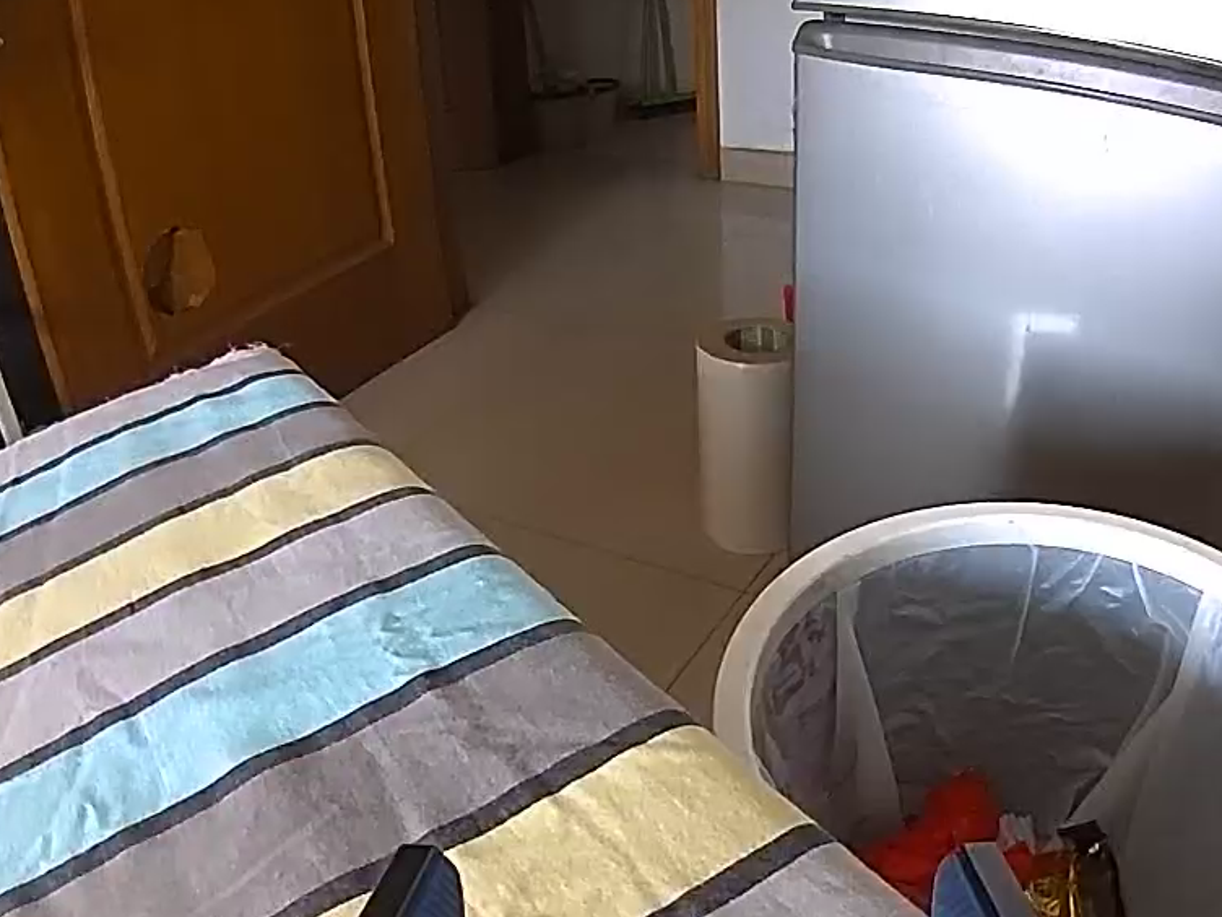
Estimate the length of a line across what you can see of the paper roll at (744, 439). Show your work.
Real size ≈ 27.3 cm
Opposite edges: (744, 319), (744, 551)
Size in the image = 551 - 319 = 232 px
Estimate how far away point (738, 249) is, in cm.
210.1
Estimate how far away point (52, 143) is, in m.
0.953
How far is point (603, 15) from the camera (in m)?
3.178
